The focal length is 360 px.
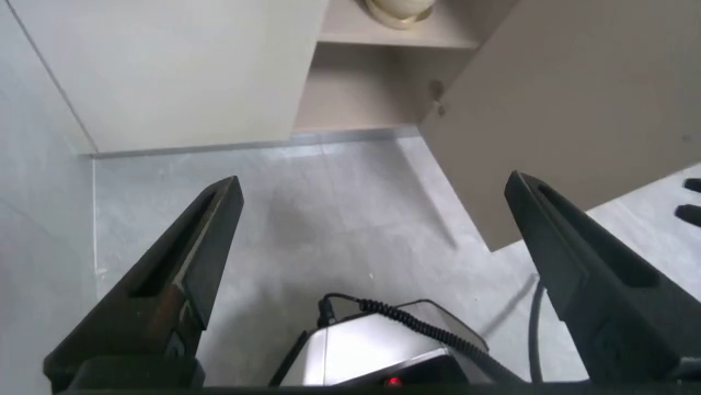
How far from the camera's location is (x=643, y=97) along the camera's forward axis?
52.5cm

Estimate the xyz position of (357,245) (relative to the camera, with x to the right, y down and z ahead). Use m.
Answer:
(0.019, 0.114, 0.937)

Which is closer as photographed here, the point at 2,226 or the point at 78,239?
the point at 2,226

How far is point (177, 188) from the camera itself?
843 millimetres

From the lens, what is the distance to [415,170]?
42.94 inches

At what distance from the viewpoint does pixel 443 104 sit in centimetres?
88.6

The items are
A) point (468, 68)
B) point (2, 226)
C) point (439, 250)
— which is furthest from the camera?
point (439, 250)

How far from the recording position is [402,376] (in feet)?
1.920

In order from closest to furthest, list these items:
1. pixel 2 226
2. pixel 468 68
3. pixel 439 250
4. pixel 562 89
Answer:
pixel 2 226 < pixel 562 89 < pixel 468 68 < pixel 439 250

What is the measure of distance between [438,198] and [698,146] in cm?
63.3

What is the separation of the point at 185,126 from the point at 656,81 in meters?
0.798

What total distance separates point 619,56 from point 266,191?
755 mm

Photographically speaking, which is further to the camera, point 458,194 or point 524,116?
point 458,194

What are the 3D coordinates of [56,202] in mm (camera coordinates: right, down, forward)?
(-484, 1, 579)

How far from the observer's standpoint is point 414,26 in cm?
71.6

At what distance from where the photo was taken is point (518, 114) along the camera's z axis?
71.2 cm

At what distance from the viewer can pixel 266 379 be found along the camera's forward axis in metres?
0.733

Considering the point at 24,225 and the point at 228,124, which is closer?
the point at 24,225

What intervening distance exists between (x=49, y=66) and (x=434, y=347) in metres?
0.741

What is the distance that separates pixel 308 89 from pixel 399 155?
0.348m

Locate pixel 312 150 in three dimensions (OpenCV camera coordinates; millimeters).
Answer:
(-106, -142, 1004)

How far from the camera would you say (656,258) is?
1.226 meters

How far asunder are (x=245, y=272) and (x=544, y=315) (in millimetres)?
850
